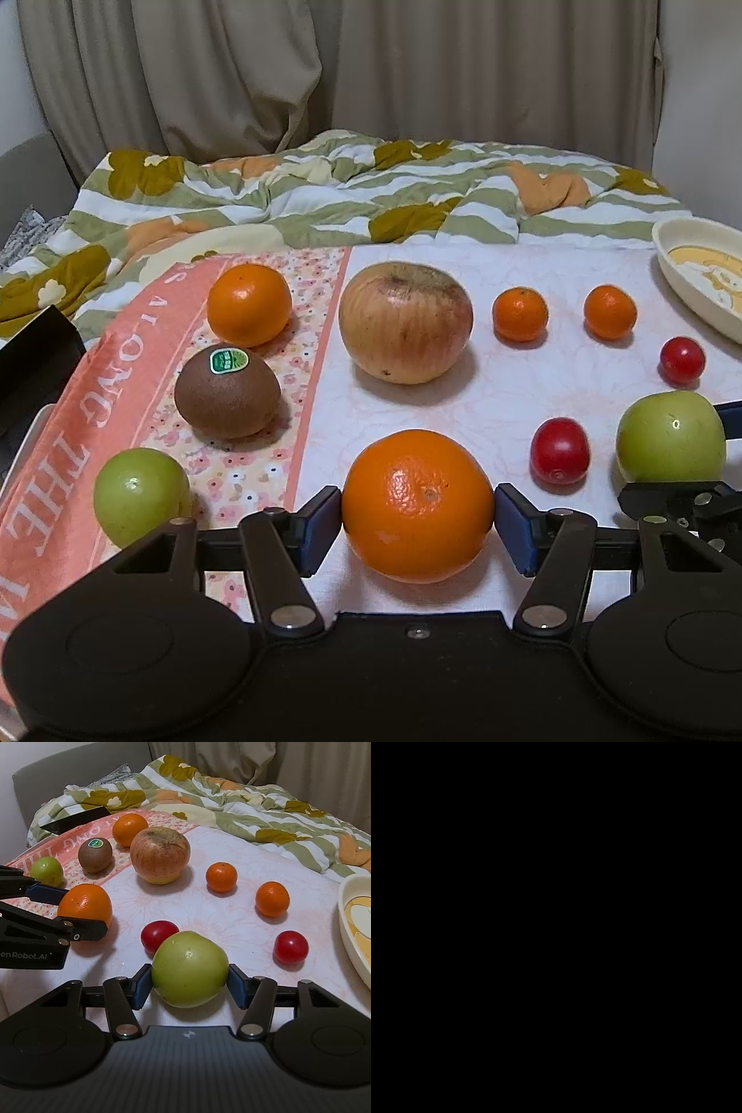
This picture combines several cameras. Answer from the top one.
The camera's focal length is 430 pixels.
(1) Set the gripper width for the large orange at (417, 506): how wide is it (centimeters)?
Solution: 5.1 cm
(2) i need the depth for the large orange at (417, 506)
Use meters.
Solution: 0.128 m
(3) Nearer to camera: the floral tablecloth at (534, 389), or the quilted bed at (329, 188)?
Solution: The floral tablecloth
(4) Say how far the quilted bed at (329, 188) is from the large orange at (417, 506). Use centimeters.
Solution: 86.0 cm
